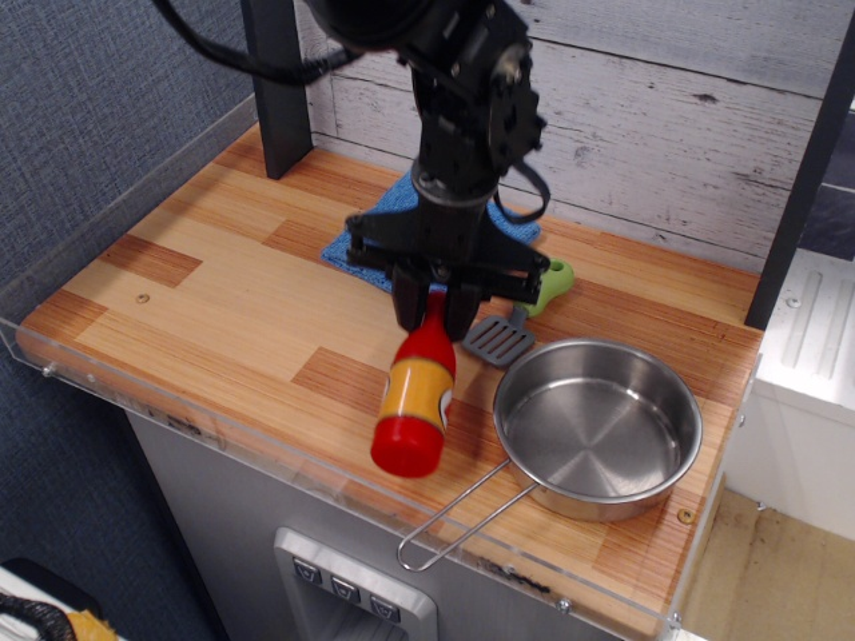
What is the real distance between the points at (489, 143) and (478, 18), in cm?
6.3
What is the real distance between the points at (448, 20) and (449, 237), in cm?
13.1
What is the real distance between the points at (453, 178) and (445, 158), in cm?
1.0
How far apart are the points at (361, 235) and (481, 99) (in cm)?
12.0
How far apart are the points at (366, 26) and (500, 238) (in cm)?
18.5
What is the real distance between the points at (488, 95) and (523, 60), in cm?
2.0
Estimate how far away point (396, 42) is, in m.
0.239
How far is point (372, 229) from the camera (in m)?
0.404
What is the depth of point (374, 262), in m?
0.420
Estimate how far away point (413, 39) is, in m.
0.239
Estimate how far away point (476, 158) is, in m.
0.342
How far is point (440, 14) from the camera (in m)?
0.236
